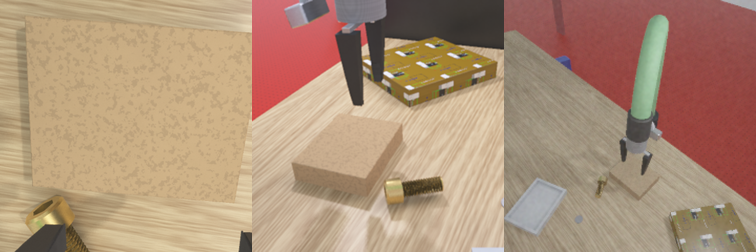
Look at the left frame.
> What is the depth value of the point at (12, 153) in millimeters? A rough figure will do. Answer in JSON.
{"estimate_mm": 216}
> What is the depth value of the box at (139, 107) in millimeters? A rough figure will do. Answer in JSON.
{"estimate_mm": 164}
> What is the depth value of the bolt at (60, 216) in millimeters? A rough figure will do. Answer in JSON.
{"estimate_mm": 198}
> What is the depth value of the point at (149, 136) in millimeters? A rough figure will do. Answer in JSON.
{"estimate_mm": 168}
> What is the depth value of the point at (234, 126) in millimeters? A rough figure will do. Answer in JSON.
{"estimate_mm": 160}
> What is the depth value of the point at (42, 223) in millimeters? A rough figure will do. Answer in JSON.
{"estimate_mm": 193}
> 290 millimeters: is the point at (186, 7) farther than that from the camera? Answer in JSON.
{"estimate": false}
